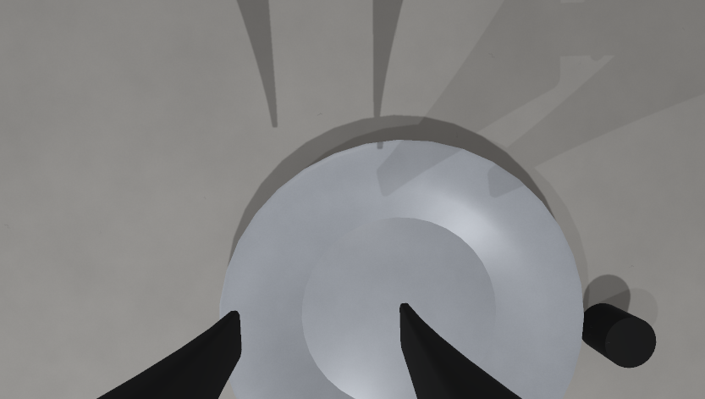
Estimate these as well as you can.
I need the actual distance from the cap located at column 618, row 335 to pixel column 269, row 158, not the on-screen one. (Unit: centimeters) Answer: 23.8cm
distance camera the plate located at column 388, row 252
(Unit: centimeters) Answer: 22.2cm
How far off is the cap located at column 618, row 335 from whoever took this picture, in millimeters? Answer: 209mm
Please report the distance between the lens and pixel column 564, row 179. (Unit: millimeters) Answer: 227mm
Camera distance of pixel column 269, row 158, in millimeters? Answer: 221mm
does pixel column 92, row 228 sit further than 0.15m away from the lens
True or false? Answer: true
